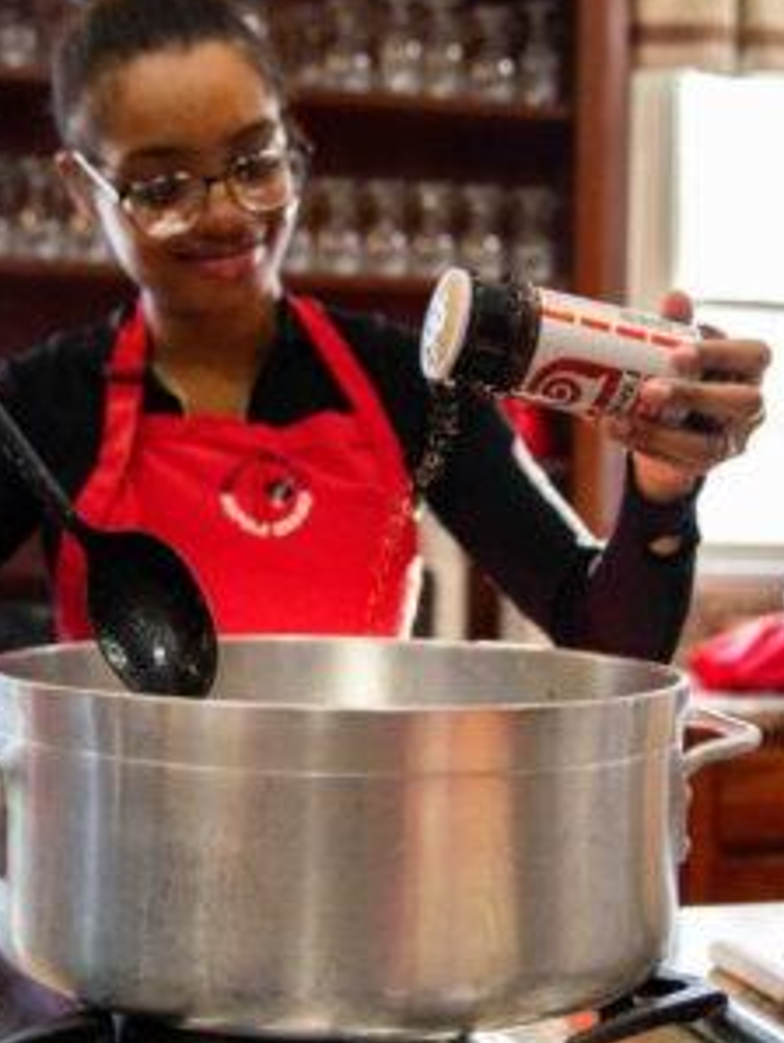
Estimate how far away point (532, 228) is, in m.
2.545
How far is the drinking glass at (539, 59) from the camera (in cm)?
254.3
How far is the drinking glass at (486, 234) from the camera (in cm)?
250.4
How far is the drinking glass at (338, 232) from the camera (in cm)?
244.4
